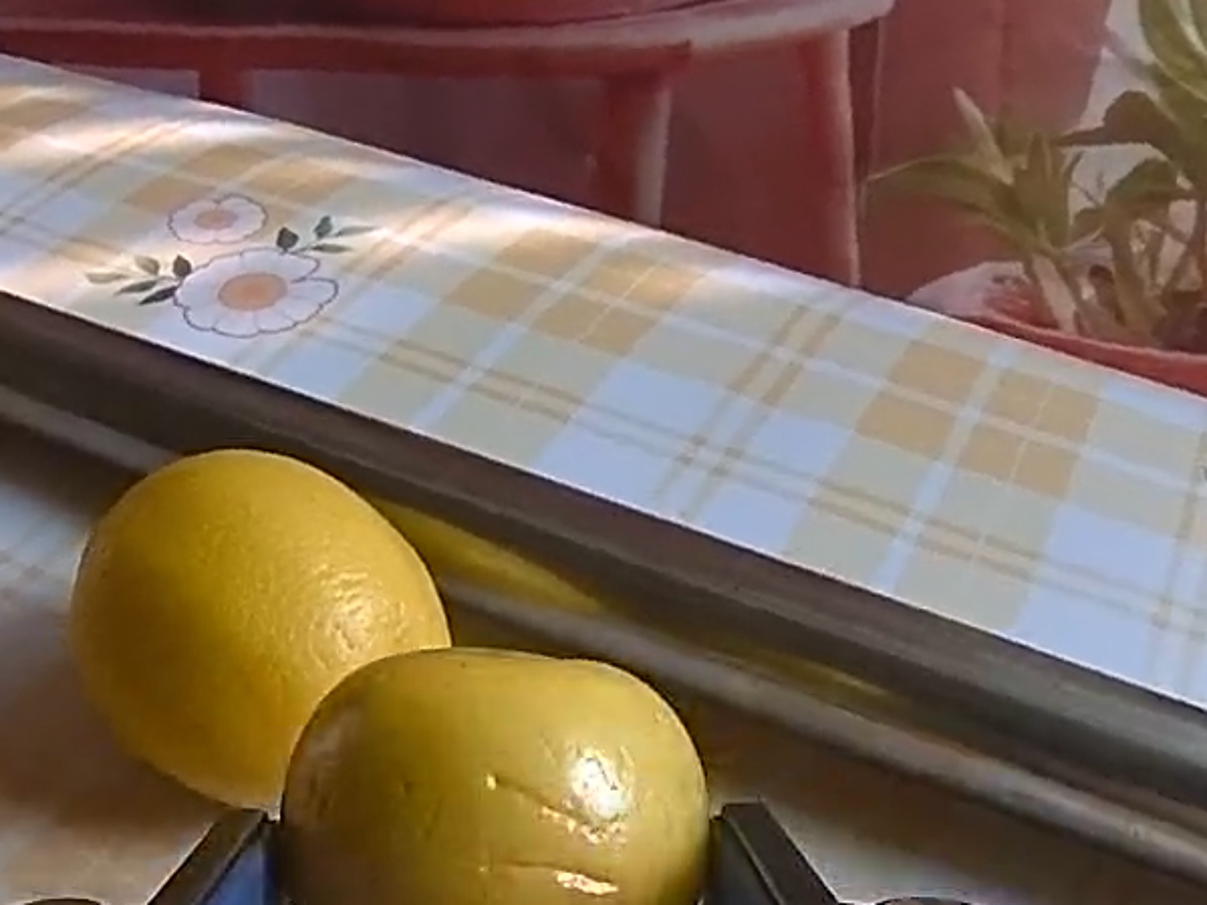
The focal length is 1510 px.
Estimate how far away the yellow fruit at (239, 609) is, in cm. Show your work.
Physical size ≈ 5.3 cm
Edges: (112, 728), (359, 499)
Apparent size = √((359 − 112)² + (728 − 499)²) = 337 px
Depth = focal length × physical size ÷ apparent size = 1510 × 5.3 ÷ 337 = 23.7 cm
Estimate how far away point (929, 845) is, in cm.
23.9
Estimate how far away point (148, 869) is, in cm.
23.7
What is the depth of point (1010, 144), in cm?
69.6
